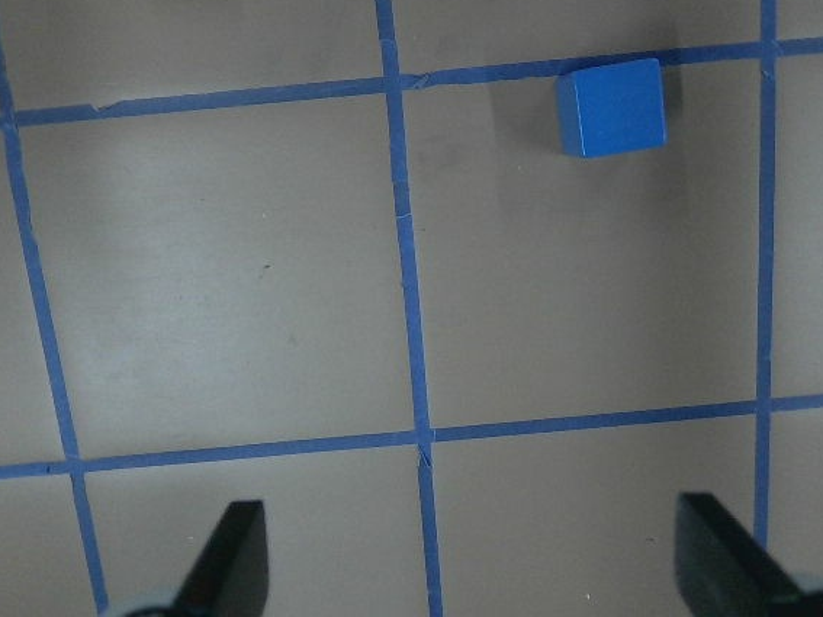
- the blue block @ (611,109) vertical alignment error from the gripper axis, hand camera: Up by 5 inches
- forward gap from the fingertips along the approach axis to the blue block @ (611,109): 9 inches
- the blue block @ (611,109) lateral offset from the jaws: Right by 4 inches
